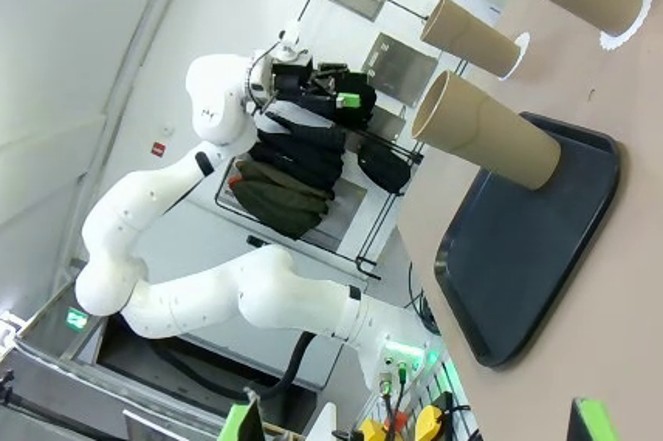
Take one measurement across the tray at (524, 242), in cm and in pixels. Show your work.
Real span ≈ 26.6 cm
Opposite edges: (462, 331), (580, 129)
Span in the image = √((580 − 462)² + (331 − 129)²) = 234 px
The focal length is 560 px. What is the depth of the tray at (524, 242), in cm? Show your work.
Depth = focal length × real span ÷ span in the image = 560 × 26.6 ÷ 234 = 63.7 cm
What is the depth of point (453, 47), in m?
0.874
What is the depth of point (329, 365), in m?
4.755
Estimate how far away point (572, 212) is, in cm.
54.4
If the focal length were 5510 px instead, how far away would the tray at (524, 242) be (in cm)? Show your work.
Depth = focal length × real span ÷ span in the image = 5510 × 26.6 ÷ 234 = 626.4 cm
